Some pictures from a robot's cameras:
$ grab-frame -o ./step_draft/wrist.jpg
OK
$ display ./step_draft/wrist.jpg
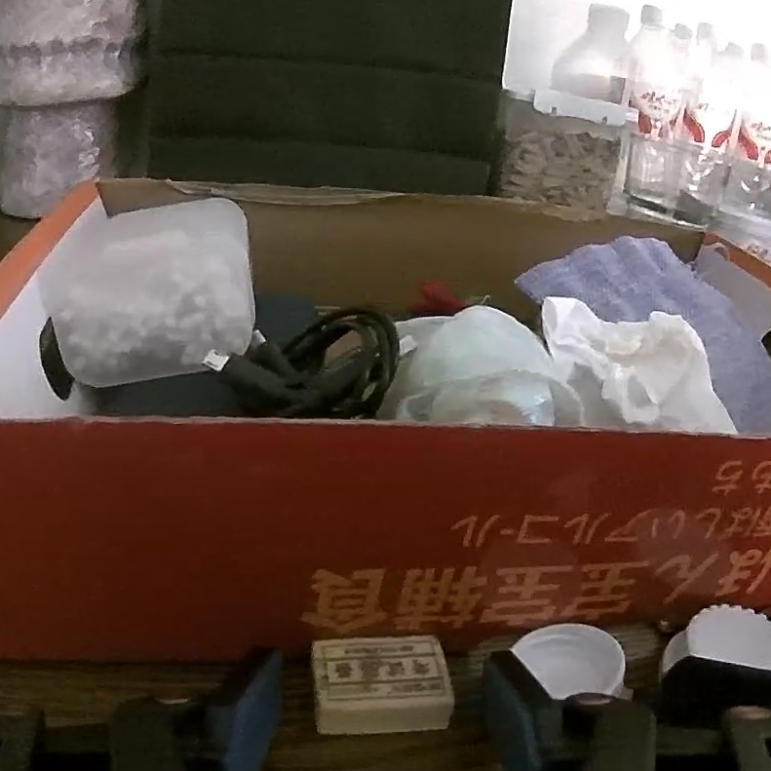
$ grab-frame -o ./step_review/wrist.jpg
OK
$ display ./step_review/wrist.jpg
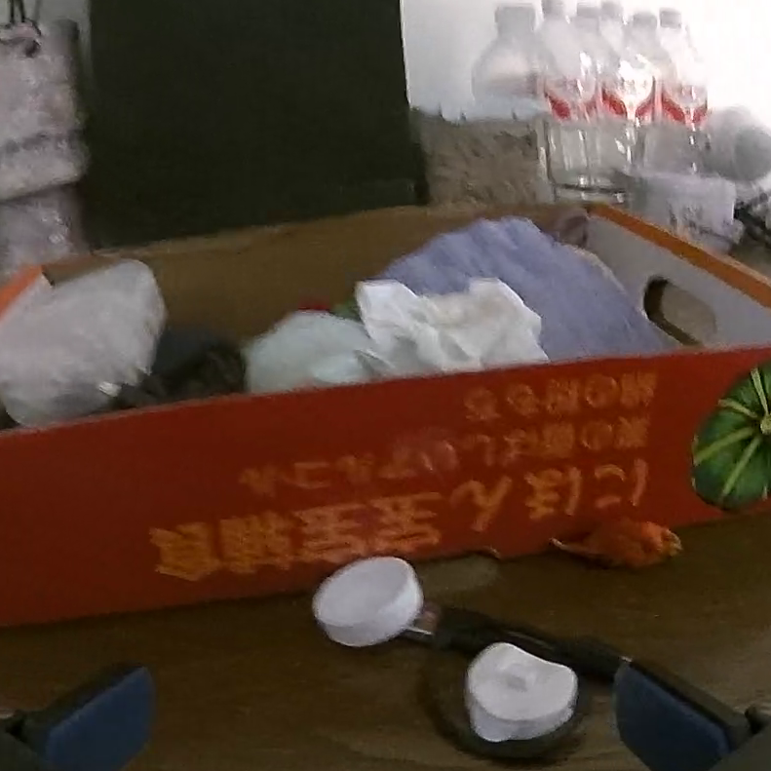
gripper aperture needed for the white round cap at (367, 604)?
About 31 mm.
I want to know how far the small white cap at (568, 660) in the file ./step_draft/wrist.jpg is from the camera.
About 173 mm from the camera.
